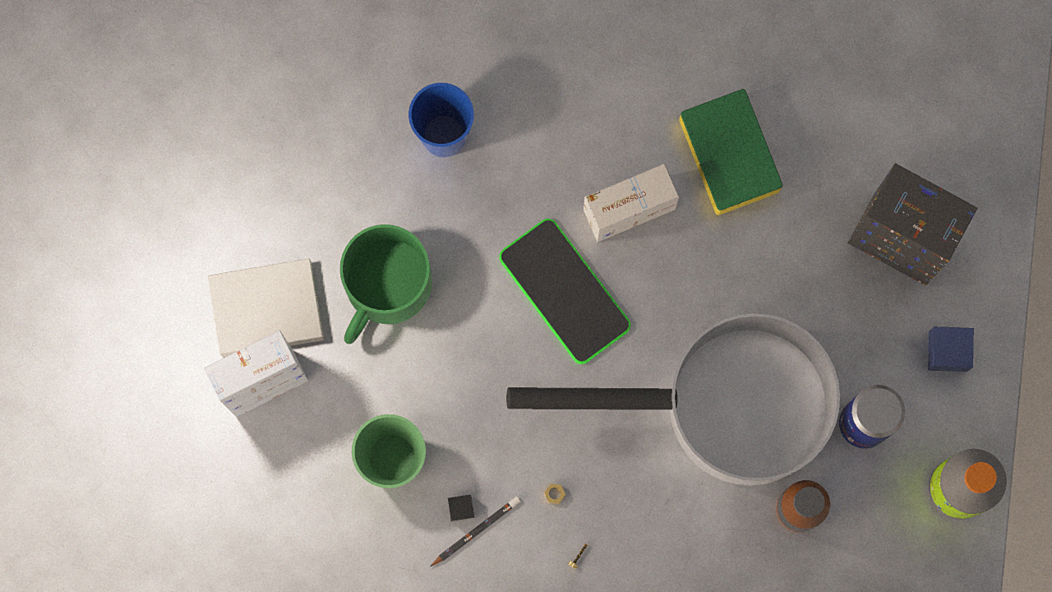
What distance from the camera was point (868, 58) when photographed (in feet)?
10.385

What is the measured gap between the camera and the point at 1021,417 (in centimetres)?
404.7

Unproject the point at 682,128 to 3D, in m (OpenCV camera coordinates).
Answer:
(0.165, -0.176, 3.151)

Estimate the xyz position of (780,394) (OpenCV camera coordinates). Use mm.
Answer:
(265, 102, 3113)

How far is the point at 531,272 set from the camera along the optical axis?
3126 millimetres

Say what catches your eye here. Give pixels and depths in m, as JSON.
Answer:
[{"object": "phone", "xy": [565, 291], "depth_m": 3.123}]

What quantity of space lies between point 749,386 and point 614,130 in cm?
30.6

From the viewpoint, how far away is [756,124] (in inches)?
122.80

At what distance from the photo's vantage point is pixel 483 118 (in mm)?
3157

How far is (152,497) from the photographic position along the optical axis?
3.102 m

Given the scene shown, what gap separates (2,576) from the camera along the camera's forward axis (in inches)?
121.69

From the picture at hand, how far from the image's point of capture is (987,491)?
2954 mm

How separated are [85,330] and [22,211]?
0.143 meters

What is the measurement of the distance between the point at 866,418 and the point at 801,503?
4.23 inches

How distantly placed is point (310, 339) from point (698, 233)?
42.1 cm
